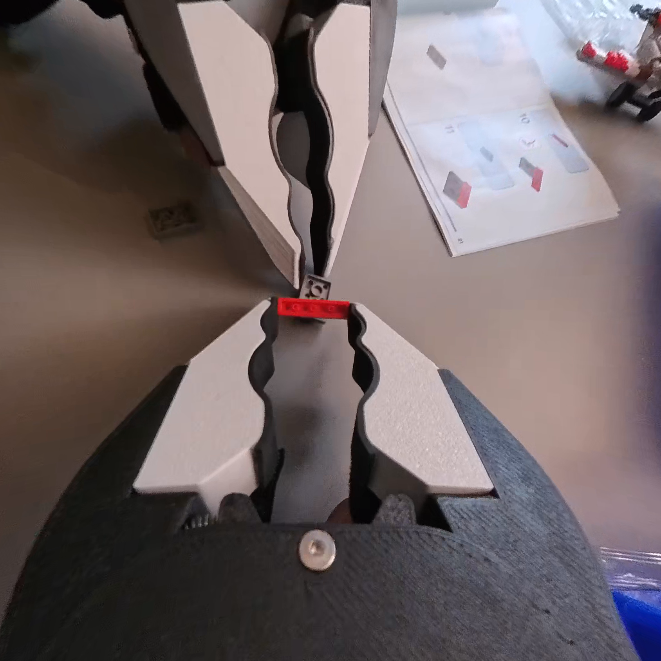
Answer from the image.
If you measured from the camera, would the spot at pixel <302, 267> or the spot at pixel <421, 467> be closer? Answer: the spot at pixel <421, 467>
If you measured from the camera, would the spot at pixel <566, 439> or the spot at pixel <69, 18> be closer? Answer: the spot at pixel <566, 439>
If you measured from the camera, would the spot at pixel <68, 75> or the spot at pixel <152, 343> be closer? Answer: the spot at pixel <152, 343>
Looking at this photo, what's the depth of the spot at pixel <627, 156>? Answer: ~23.5 centimetres
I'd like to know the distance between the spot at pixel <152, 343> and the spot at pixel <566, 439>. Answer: ~21.1 centimetres
